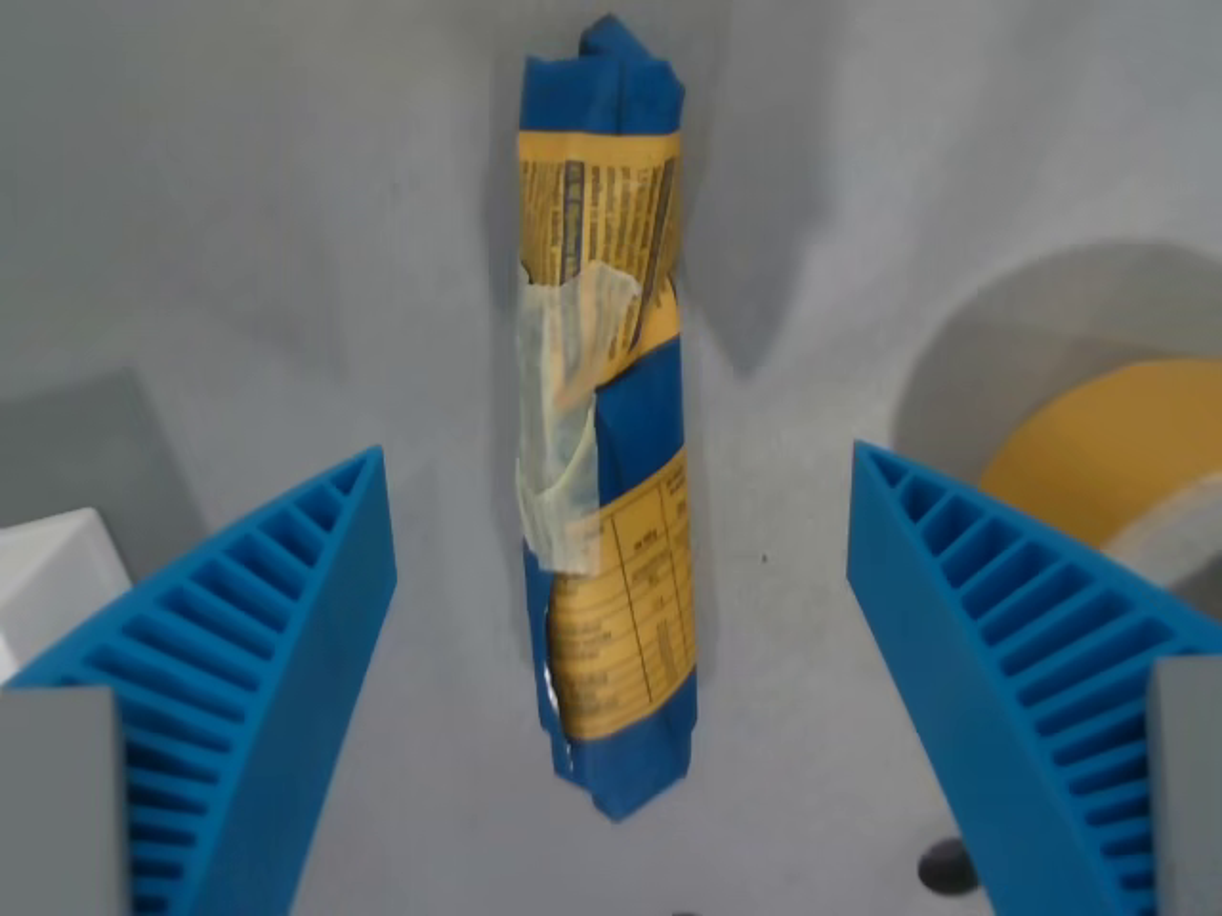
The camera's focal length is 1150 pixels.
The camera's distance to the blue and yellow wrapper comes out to 23cm.
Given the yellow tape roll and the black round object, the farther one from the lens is the black round object.
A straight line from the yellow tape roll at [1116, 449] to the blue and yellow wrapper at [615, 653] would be 10cm long.
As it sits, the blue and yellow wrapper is 4cm tall.
